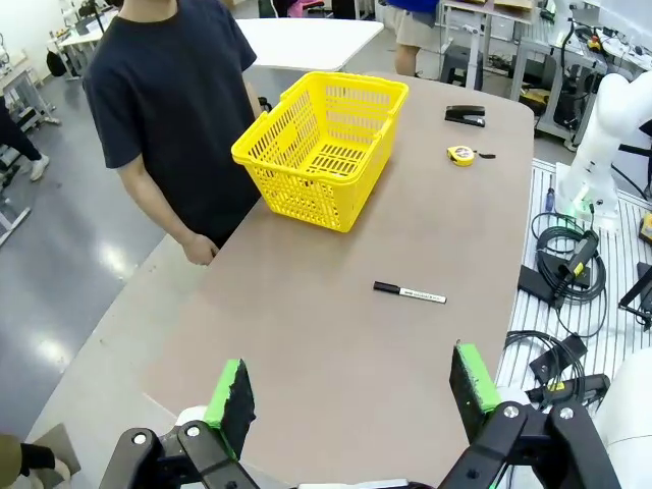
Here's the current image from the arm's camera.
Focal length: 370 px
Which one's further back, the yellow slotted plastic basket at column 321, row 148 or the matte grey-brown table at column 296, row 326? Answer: yellow slotted plastic basket
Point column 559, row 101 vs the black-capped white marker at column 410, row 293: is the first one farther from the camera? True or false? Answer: true
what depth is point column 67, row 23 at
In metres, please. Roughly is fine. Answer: 3.09
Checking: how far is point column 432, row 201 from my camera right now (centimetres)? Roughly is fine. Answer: 79
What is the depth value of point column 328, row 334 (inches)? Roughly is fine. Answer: 25
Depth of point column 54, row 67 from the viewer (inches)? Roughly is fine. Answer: 131
